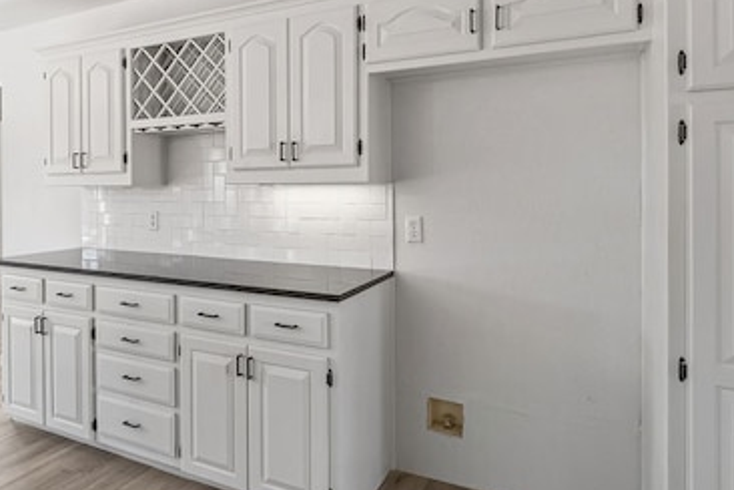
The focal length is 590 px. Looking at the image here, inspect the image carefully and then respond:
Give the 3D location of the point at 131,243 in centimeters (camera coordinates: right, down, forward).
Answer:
(-144, 0, 341)

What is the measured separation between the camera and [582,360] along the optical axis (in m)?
2.60

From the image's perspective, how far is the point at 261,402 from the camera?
2444mm

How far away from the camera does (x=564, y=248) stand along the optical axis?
2.58 m

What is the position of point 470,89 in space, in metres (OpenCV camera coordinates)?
(0.44, -0.69, 2.63)

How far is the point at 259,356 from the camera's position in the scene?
2423mm

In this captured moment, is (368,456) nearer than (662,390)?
No

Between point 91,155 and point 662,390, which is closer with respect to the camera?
point 662,390

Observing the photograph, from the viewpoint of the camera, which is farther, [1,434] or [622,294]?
[1,434]

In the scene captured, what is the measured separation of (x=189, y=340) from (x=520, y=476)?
60.1 inches

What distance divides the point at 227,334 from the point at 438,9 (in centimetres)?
158

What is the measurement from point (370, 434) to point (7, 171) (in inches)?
124

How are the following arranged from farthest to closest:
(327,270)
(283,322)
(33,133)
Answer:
(33,133), (327,270), (283,322)

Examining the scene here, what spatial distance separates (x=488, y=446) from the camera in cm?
277

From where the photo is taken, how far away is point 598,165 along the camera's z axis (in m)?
2.50

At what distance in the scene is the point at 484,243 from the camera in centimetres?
269

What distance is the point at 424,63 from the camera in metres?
2.39

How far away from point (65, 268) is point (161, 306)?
0.63 m

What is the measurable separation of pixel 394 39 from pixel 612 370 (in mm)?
1580

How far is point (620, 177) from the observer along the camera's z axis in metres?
2.48

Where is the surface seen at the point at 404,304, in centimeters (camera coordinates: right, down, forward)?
(15, 27, 285)

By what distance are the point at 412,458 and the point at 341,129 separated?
1560 millimetres

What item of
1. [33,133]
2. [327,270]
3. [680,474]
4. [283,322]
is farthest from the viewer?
[33,133]
